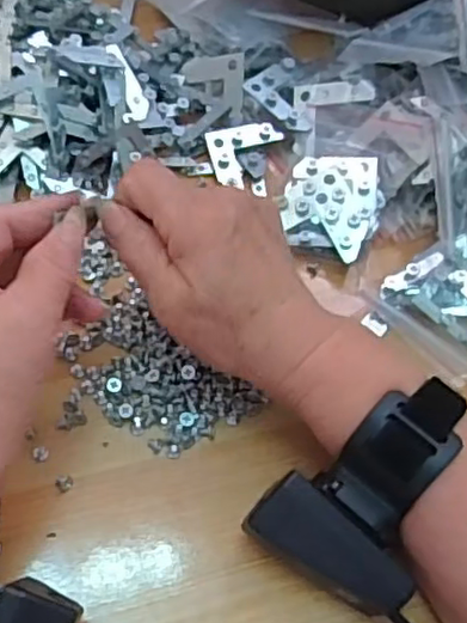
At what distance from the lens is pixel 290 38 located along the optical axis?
47.7 cm

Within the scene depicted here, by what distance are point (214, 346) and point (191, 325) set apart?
0.042 feet

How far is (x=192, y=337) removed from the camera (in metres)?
0.303

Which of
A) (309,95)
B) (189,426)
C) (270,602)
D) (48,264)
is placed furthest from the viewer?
(309,95)

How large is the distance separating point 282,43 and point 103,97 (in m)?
0.125

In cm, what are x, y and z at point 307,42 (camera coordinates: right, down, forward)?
(4.5, -16.5, 47.9)

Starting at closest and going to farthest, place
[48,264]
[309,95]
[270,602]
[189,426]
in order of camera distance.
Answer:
[48,264], [270,602], [189,426], [309,95]

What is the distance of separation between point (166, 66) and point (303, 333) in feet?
0.764

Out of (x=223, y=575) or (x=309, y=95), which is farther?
(x=309, y=95)

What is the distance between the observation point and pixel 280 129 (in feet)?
1.467

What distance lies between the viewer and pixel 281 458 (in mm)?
352

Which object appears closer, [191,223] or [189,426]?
[191,223]

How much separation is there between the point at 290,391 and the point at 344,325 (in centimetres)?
3.8

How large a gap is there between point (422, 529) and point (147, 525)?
0.396 feet

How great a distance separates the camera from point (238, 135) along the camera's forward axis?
0.442m

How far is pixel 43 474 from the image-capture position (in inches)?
13.09

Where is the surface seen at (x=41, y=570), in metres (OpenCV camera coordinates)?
(-0.084, 0.114, 0.307)

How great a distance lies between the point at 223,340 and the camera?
0.303 m

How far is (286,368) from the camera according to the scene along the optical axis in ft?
0.997

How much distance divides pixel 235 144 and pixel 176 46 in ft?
0.276

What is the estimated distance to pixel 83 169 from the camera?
41.8cm

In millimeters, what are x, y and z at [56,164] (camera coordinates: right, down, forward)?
(-96, -78, 400)

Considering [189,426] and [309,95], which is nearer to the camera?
[189,426]
